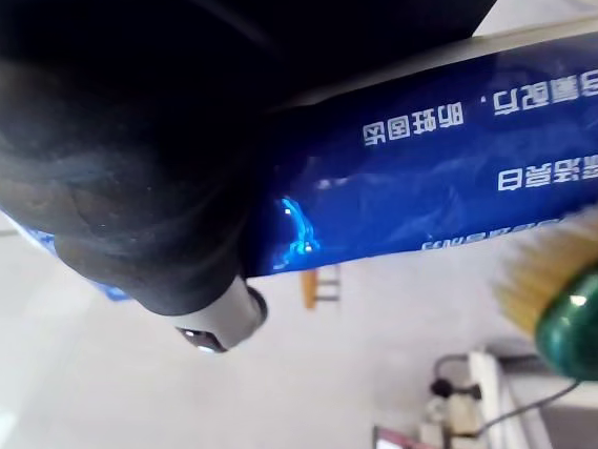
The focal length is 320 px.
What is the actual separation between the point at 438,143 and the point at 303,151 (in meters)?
0.031

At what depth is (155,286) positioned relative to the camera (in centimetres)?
6.7

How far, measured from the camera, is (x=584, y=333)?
83 millimetres

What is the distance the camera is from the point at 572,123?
0.251 ft

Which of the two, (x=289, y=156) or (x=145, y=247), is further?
(x=289, y=156)

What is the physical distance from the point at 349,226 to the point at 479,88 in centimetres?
4.2

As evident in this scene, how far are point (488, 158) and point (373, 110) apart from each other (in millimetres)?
29

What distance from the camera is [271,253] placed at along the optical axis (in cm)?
8.7

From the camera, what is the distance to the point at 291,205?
0.082m

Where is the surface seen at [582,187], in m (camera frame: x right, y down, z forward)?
(0.067, -0.009, 0.080)

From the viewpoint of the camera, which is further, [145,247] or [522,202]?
[522,202]

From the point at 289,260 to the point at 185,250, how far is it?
32 mm

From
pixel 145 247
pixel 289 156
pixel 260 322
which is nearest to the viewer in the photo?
pixel 145 247

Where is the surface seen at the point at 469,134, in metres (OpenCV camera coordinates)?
(0.039, -0.021, 0.077)

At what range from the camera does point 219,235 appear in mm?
66

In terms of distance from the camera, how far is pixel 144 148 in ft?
0.156

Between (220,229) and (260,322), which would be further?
(260,322)

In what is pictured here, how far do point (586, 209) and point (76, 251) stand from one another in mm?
117

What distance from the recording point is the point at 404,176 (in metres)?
0.079

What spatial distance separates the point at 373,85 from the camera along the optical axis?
0.076 meters

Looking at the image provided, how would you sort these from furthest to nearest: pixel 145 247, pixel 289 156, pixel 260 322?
pixel 260 322 → pixel 289 156 → pixel 145 247

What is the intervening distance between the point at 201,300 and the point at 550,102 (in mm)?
92

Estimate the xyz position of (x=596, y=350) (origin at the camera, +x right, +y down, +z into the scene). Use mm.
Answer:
(76, 33, 85)
